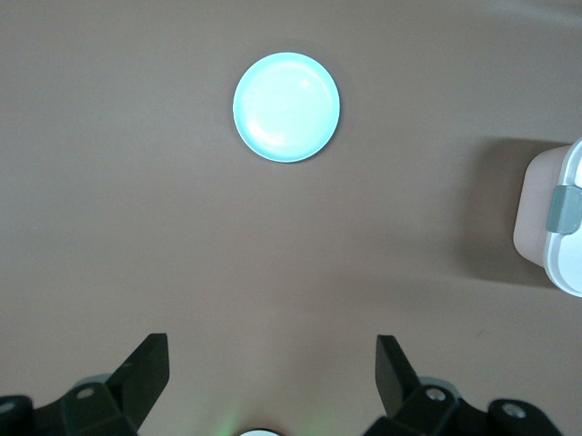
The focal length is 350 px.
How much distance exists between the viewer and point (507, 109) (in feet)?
1.976

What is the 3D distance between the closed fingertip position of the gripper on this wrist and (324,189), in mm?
495

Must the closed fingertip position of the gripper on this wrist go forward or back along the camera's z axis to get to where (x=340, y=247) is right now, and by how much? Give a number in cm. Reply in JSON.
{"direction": "forward", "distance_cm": 48.7}

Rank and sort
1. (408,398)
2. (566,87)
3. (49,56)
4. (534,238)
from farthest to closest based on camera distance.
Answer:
(49,56)
(566,87)
(534,238)
(408,398)

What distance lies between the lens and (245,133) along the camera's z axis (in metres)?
0.623

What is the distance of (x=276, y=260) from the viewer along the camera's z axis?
26.06 inches

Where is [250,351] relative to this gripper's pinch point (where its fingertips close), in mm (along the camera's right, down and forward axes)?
(-75, 193, 525)

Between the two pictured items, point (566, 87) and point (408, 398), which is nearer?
point (408, 398)

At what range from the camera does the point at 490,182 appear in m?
0.620

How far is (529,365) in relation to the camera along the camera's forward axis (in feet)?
2.160

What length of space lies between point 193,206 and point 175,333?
0.257 meters

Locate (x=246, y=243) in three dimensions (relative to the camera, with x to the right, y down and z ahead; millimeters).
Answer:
(-88, 41, 661)

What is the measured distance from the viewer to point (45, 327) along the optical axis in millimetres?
709

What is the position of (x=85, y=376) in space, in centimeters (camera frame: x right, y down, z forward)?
(-43.0, 31.9, 71.9)

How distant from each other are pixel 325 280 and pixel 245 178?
239 millimetres

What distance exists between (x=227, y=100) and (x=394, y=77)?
0.966 ft

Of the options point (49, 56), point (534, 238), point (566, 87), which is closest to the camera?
point (534, 238)

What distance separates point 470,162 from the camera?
2.026ft

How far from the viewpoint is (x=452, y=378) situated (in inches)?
26.43

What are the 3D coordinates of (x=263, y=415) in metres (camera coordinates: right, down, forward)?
(-0.062, 0.391, 0.705)

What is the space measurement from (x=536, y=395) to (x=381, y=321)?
33.0cm

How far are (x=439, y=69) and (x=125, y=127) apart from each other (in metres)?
0.571

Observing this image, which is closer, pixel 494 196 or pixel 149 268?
pixel 494 196

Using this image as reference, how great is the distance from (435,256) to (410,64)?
1.125 ft

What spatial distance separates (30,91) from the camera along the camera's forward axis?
648 millimetres

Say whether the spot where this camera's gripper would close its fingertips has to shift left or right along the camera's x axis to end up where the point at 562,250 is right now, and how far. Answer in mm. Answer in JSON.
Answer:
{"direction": "right", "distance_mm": 379}
